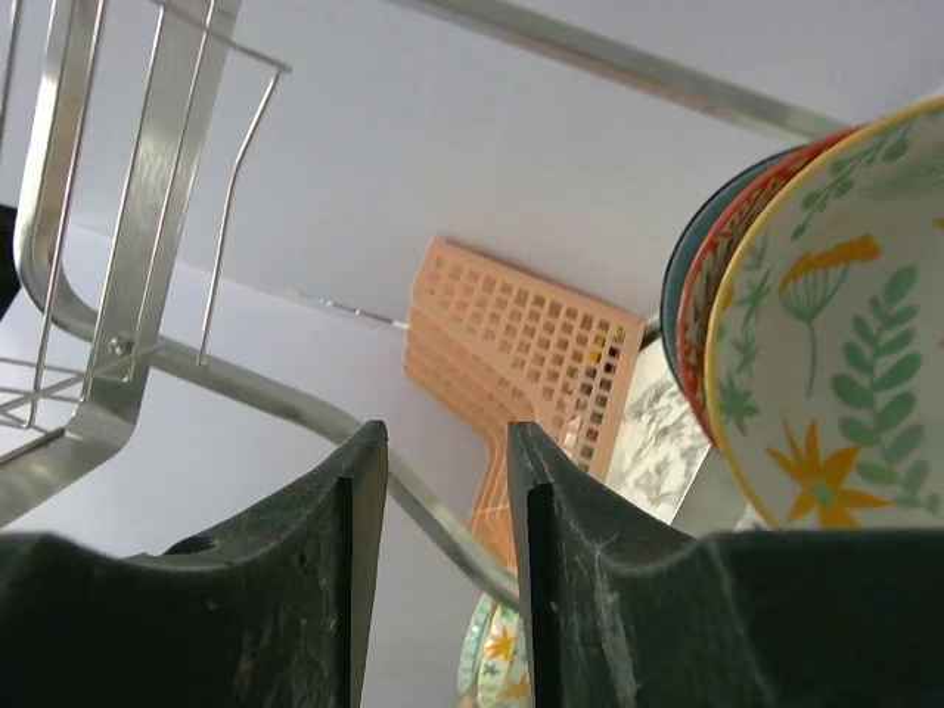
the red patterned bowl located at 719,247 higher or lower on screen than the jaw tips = Higher.
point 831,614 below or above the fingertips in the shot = Below.
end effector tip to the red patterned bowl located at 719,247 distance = 0.095 meters.
